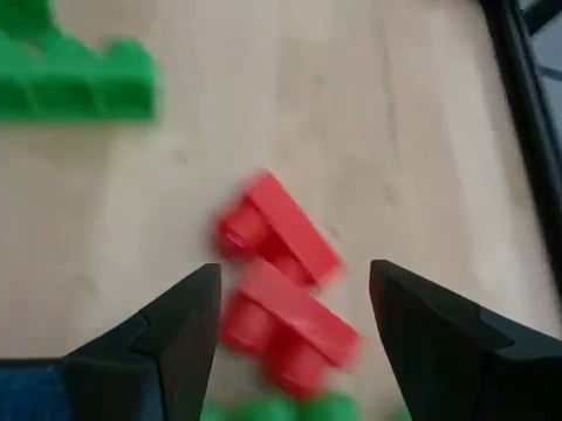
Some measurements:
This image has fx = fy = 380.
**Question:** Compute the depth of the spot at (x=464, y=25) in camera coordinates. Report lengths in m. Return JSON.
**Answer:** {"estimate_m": 0.357}

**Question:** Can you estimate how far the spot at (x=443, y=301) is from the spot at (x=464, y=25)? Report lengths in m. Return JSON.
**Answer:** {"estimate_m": 0.360}

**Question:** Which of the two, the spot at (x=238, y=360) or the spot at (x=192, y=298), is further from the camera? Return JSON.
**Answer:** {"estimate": "spot at (x=238, y=360)"}

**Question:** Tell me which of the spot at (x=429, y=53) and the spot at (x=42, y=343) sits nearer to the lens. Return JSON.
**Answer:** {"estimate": "spot at (x=42, y=343)"}

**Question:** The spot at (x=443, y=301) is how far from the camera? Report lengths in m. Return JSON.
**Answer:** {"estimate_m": 0.081}

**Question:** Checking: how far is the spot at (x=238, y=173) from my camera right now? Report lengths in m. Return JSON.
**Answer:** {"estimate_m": 0.221}

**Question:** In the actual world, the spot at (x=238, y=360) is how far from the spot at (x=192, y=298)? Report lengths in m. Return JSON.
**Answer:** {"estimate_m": 0.118}

